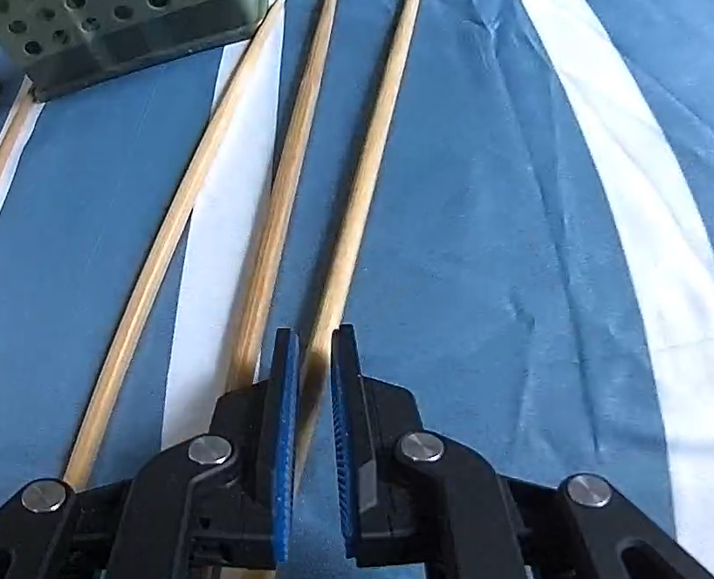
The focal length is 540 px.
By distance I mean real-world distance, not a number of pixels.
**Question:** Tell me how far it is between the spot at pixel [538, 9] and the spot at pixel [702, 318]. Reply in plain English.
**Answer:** The spot at pixel [538, 9] and the spot at pixel [702, 318] are 5.5 inches apart.

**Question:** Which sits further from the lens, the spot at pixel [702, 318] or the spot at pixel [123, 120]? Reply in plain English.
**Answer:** In terms of distance to the camera, between the spot at pixel [123, 120] and the spot at pixel [702, 318] the larger belongs to the spot at pixel [123, 120].

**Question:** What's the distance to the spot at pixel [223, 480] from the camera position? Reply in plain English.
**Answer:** The depth of the spot at pixel [223, 480] is 3.1 inches.

